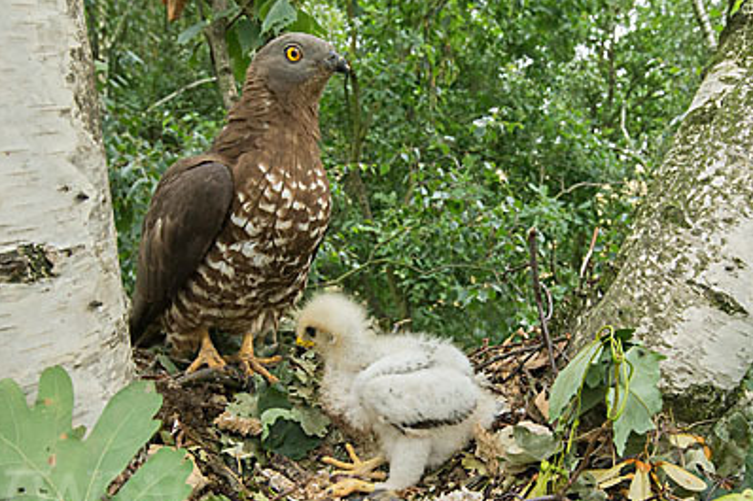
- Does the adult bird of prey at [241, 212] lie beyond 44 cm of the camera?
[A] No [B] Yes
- [B]
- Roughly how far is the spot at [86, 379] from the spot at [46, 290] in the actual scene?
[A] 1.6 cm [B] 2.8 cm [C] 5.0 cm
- [C]
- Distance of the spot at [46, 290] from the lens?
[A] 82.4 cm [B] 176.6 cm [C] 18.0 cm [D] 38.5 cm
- [D]
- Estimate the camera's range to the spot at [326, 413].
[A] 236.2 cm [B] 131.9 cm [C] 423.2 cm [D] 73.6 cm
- [D]
